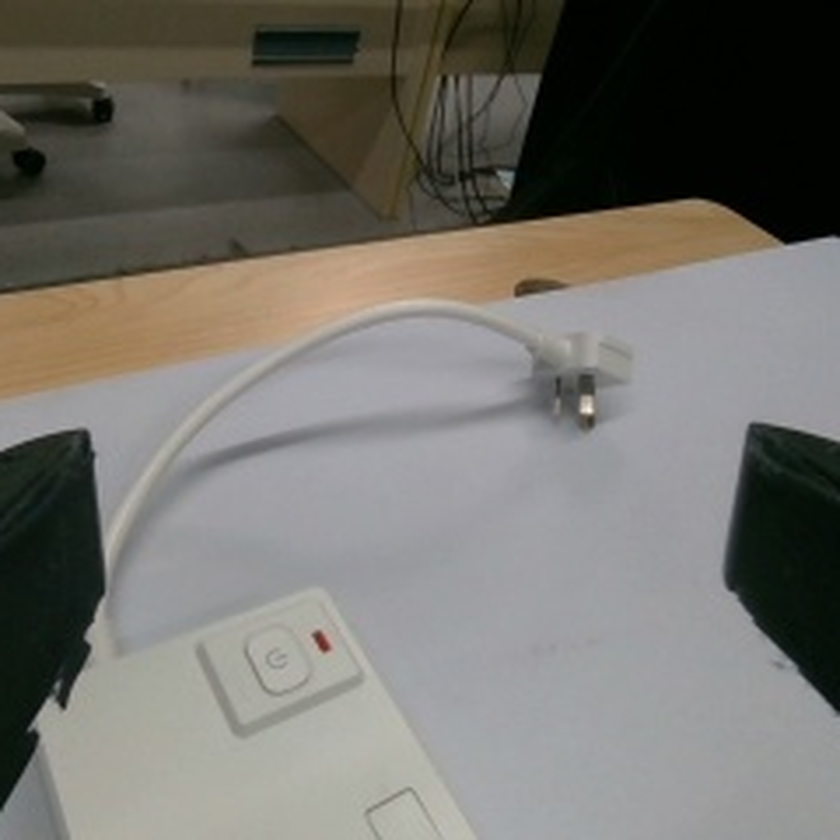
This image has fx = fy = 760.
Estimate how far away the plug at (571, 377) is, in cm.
33.8
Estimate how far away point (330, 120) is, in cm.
185.3
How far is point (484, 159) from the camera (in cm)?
174.1
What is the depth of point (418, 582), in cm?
26.2
